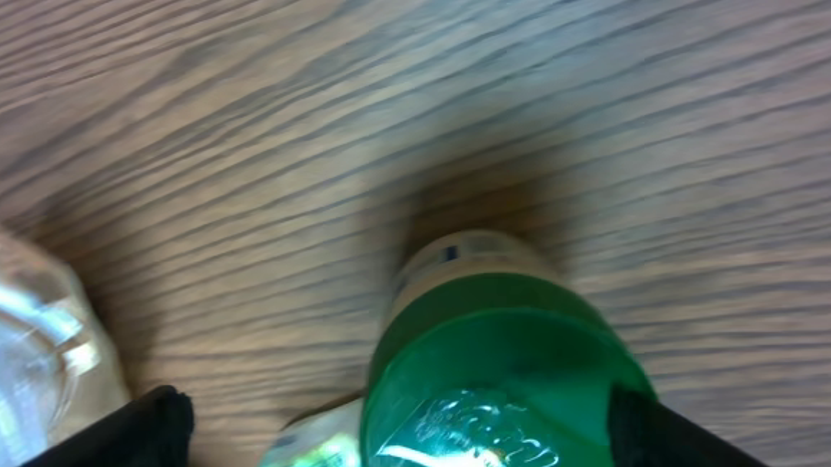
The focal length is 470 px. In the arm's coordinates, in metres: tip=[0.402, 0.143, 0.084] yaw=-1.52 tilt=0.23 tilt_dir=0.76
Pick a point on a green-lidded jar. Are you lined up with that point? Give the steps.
Green-lidded jar: at (503, 358)
Spot straight below the gripper: (416, 389)
Error right in the image ≈ 0.018 m
Error up in the image ≈ 0.008 m
Image right, in the arm's axes = (cos(yaw), sin(yaw)) = (cos(-1.52), sin(-1.52)) = (0.051, -0.999)
Image up, in the arm's axes = (-sin(yaw), cos(yaw)) = (0.999, 0.051)
Move = error right × image right + error up × image up = 0.018 × (0.051, -0.999) + 0.008 × (0.999, 0.051) = (0.009, -0.018) m
New position = tip + move = (0.402, 0.143) + (0.009, -0.018) = (0.411, 0.125) m
Length of the move = √(0.009² + (-0.018)²) = 0.02012 m
Lined up (within 0.02 m)? 0.02012 ≥ 0.02, so no
